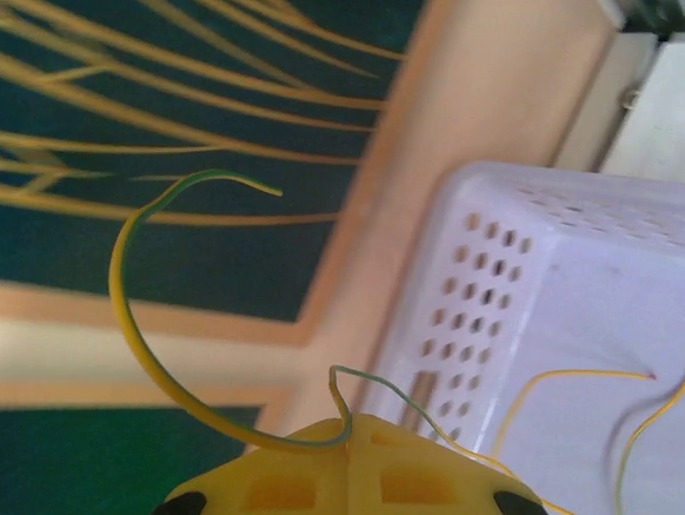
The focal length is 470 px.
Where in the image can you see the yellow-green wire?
(132, 338)

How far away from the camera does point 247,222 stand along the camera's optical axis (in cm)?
17.9

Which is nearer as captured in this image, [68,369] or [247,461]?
[247,461]

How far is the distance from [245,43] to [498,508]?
151 mm

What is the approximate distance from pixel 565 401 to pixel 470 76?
160 millimetres

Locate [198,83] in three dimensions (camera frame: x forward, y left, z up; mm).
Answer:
(151, 47, 57)

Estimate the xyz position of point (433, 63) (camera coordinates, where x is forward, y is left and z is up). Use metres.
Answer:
(0.205, -0.040, 0.085)

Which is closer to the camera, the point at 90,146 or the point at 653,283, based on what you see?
the point at 90,146

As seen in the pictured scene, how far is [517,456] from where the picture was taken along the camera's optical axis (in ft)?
0.75

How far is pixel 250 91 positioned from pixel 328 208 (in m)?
0.06

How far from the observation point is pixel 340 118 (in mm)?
187

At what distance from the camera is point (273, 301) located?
0.20 meters

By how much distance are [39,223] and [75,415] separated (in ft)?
0.24

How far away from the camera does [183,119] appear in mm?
153

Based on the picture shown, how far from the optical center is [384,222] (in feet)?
0.72

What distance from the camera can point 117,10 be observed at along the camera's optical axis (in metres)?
0.13

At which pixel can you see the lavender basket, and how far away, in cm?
[573, 255], 22.7 cm

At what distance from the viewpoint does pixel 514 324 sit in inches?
8.71

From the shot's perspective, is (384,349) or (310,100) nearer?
(310,100)
